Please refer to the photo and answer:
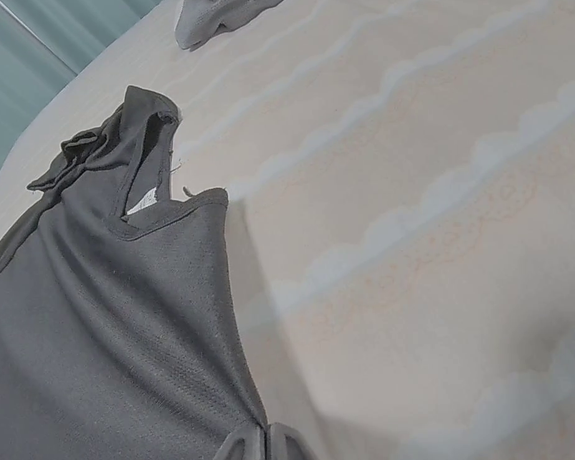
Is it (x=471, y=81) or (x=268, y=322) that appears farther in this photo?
(x=471, y=81)

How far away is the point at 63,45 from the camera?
4.025 feet

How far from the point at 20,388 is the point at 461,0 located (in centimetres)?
41.9

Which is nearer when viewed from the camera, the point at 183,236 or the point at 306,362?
the point at 306,362

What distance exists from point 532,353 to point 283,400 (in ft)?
0.28

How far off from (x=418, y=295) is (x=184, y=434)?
0.10 meters

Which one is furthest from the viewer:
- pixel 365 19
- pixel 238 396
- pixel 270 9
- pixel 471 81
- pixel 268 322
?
pixel 270 9

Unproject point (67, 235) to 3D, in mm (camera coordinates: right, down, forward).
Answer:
(-184, 1, 235)

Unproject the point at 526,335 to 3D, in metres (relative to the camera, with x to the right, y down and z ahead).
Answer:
(0.076, 0.031, 0.085)

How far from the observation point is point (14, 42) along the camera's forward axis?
1112 millimetres

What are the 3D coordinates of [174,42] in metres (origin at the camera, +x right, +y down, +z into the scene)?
(-0.173, -0.301, 0.458)

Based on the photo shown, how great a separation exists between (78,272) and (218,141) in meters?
0.13

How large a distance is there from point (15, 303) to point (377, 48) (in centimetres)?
37.0

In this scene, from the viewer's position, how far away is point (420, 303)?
4.20 inches

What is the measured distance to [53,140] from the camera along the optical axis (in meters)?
0.57

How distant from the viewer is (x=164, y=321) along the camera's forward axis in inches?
5.20

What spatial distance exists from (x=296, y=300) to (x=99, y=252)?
14.0 centimetres

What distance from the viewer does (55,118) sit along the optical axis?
73.9 centimetres

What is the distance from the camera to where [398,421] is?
89 mm

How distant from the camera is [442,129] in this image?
0.14 m

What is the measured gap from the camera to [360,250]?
0.424 feet

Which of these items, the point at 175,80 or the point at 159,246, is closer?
the point at 159,246

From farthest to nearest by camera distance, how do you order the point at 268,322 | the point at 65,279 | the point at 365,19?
the point at 365,19 → the point at 65,279 → the point at 268,322
